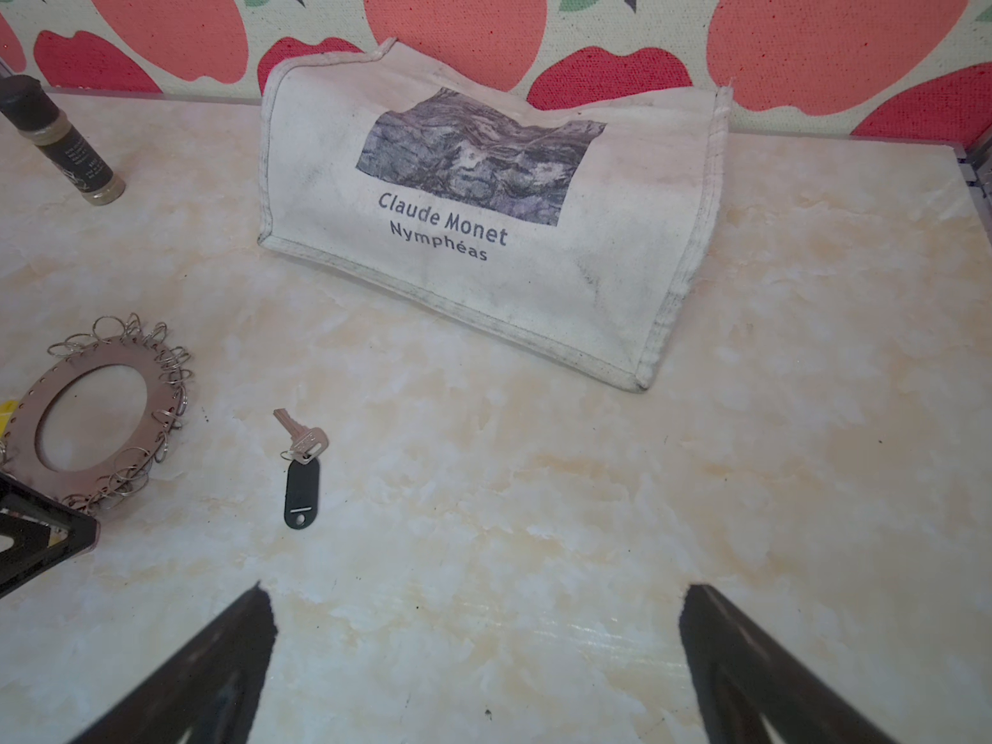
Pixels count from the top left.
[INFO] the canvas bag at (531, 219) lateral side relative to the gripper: right
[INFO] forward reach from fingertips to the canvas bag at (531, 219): 24 centimeters
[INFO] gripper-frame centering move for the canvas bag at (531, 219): 4 centimeters to the right; 4 centimeters up
